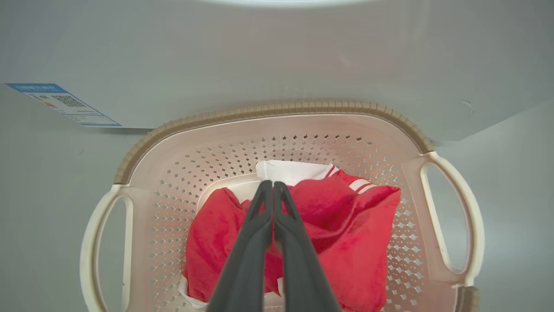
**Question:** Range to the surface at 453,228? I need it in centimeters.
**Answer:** about 36.7 centimeters

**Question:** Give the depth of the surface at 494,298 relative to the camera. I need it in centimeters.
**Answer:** about 35.6 centimeters

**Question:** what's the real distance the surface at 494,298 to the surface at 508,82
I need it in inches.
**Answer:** about 15.6 inches

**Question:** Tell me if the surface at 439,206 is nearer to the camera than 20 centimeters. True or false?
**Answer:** false

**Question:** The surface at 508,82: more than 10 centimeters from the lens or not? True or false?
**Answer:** true

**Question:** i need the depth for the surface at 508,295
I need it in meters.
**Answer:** about 0.363 meters

